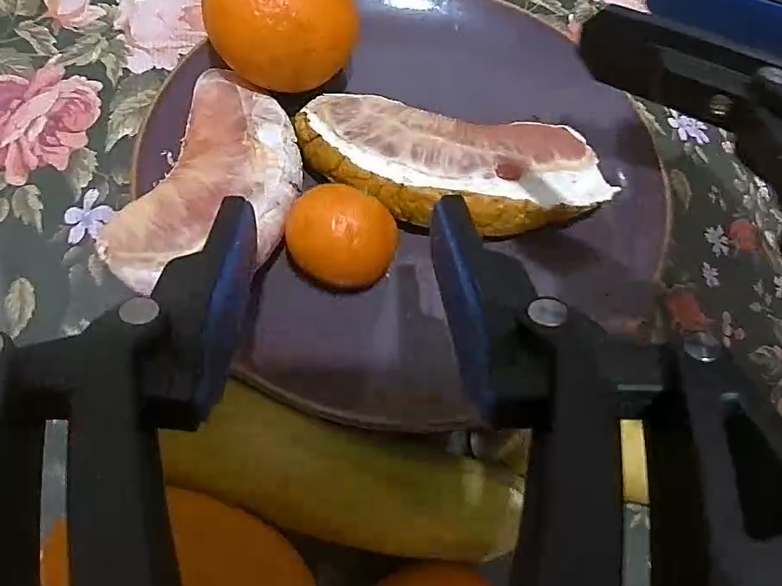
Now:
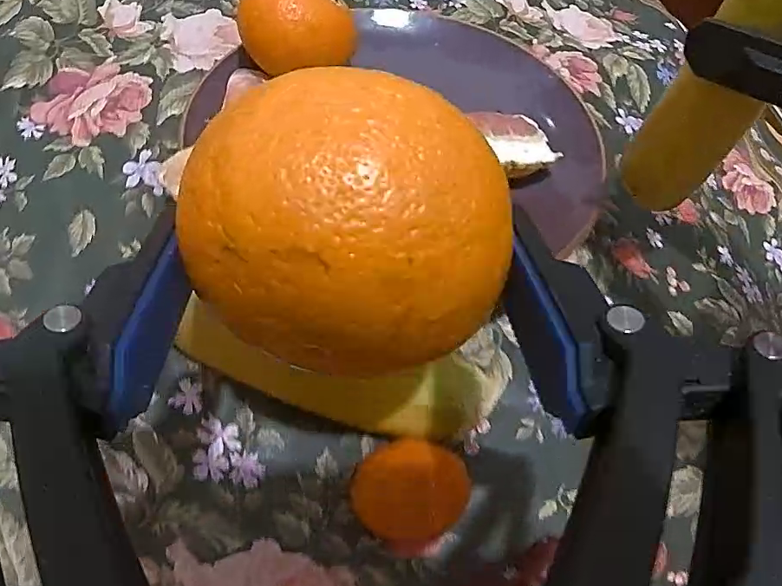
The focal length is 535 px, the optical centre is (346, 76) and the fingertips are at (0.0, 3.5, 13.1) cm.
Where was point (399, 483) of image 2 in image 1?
out of view
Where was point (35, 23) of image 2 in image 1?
out of view
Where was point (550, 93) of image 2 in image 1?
[594, 90]
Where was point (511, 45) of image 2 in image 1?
[543, 25]
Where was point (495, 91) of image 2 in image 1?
[532, 91]
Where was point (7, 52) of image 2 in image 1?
out of view
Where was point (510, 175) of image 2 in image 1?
[557, 218]
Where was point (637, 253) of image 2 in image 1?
[692, 301]
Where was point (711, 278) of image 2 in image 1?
[766, 320]
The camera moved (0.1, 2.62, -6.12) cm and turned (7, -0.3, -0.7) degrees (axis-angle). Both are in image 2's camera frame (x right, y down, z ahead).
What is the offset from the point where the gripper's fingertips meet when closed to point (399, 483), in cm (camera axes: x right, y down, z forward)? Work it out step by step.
Same point in image 1: out of view, so can't triangulate
Estimated depth ≈ 12.3 cm
Right of the camera ≈ 1.5 cm
Down from the camera ≈ 12.0 cm
Offset = (right, down, depth) − fingertips = (1.5, 12.0, 12.3) − (0.0, 3.5, 13.1) = (1.5, 8.5, -0.8) cm
Between the fingers? no
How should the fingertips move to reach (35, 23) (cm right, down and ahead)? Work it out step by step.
Same point in image 1: out of view, so can't triangulate
Estimated depth ≈ 25.2 cm
Right of the camera ≈ -16.8 cm
Down from the camera ≈ -2.9 cm
Offset = (right, down, depth) − fingertips = (-16.8, -2.9, 25.2) − (0.0, 3.5, 13.1) = (-16.8, -6.4, 12.1) cm
Between the fingers? no
